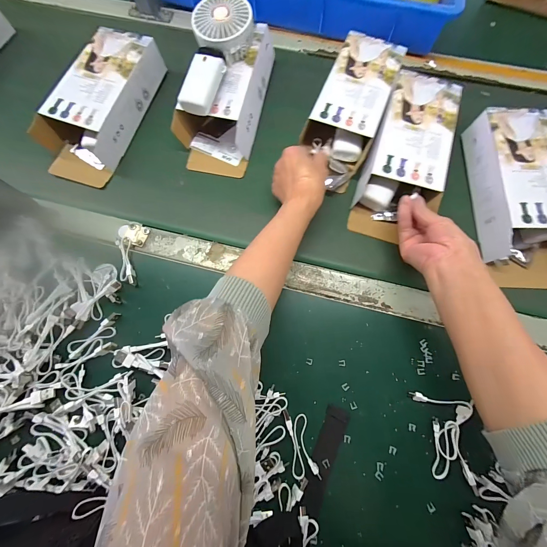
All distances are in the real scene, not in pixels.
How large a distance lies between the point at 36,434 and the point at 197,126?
1.561ft

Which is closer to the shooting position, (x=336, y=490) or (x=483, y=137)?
(x=336, y=490)

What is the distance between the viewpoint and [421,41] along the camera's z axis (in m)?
0.443

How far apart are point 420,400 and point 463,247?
185 mm

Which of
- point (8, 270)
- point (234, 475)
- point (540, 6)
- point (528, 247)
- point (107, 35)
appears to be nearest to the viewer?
point (234, 475)

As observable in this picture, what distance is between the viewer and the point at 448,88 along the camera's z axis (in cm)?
38.8

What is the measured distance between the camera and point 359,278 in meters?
0.363

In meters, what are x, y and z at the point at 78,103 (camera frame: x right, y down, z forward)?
(-0.287, -0.251, 0.381)

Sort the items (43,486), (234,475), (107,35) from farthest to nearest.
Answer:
(107,35)
(43,486)
(234,475)

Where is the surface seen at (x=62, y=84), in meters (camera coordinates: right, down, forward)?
(-0.319, -0.285, 0.391)

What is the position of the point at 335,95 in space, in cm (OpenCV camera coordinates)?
(9.4, -26.7, 38.8)

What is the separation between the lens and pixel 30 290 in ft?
1.091

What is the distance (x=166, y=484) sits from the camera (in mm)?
140

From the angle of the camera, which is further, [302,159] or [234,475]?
[302,159]

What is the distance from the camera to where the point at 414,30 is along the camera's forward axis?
431mm

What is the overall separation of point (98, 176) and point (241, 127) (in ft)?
0.787

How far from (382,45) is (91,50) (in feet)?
1.510

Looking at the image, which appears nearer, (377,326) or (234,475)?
(234,475)

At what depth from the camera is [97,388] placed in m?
0.309

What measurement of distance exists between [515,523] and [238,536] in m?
0.218

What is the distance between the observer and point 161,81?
1.455ft

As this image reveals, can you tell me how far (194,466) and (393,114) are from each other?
468 mm

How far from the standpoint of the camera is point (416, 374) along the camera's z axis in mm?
323
